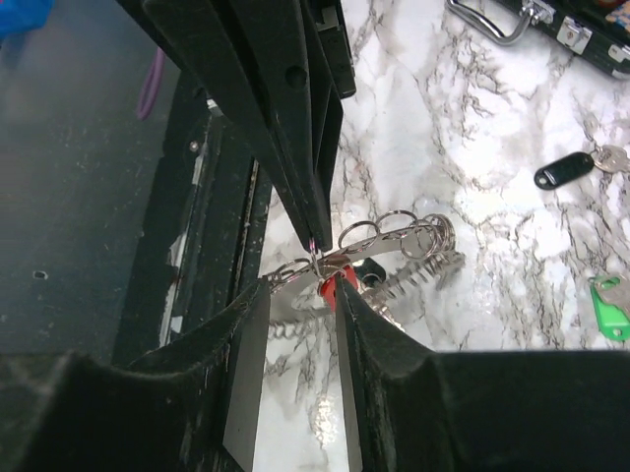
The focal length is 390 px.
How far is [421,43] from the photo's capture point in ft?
1.36

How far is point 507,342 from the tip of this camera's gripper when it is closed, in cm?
23.1

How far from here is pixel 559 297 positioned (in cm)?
30.5

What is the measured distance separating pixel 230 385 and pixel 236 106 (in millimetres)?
106

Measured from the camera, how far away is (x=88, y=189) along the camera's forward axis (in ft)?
1.59

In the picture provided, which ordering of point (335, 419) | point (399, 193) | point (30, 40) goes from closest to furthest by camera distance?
point (335, 419), point (399, 193), point (30, 40)

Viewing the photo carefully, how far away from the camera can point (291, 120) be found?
15.3cm

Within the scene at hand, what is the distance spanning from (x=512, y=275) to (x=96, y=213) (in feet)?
1.51

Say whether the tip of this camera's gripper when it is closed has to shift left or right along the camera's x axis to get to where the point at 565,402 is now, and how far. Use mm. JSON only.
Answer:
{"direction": "right", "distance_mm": 26}

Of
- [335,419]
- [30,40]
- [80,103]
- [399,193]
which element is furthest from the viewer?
[30,40]

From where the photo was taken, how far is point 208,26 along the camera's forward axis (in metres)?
0.13

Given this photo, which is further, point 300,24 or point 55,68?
point 55,68

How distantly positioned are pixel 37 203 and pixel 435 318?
20.28 inches

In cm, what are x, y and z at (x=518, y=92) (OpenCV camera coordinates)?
(19.3, -14.0, 36.7)

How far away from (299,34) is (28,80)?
667 mm

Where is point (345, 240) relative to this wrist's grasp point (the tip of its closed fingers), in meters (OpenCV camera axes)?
(0.032, -0.018, 0.222)

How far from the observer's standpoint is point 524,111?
1.181ft

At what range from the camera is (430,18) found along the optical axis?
0.42 m

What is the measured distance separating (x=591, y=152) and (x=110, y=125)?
54.8cm

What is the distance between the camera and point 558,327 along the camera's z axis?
298 millimetres

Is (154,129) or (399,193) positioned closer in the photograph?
(399,193)

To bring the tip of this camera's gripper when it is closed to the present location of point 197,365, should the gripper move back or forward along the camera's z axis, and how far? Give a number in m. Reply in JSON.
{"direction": "back", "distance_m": 0.077}

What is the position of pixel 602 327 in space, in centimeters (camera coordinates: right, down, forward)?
(21.6, 6.8, 29.0)

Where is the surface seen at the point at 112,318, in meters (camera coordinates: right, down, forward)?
(-0.222, 0.087, 0.415)

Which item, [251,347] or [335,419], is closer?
[251,347]

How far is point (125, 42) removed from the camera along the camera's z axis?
0.55 metres

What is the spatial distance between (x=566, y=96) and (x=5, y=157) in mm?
711
